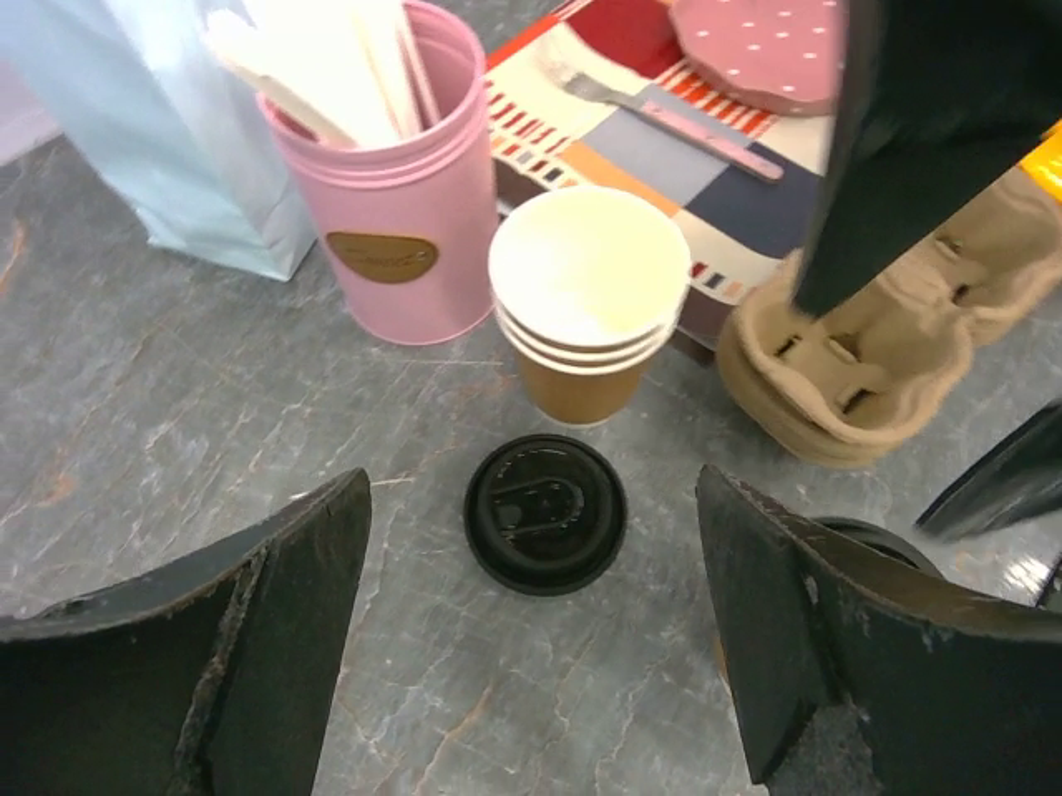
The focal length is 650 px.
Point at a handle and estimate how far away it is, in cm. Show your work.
Pixel: (694, 133)
Edges: (639, 106), (780, 177)
Span in the image = √((780 − 639)² + (177 − 106)²) = 158 px
Physical span ≈ 11.9 cm
Depth = focal length × physical span ÷ span in the image = 650 × 11.9 ÷ 158 = 49.0 cm
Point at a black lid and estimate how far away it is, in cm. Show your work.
Pixel: (543, 501)
Edges: (465, 514), (626, 514)
Span in the image = 626 − 465 = 161 px
Physical span ≈ 8.7 cm
Depth = focal length × physical span ÷ span in the image = 650 × 8.7 ÷ 161 = 35.1 cm
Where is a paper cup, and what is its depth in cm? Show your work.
Pixel: (588, 261)
Edges: (490, 250), (687, 286)
Span in the image = √((687 − 490)² + (286 − 250)²) = 200 px
Physical span ≈ 8.9 cm
Depth = focal length × physical span ÷ span in the image = 650 × 8.9 ÷ 200 = 28.9 cm
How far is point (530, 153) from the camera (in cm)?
48.1
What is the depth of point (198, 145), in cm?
32.7
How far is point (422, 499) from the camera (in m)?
0.36
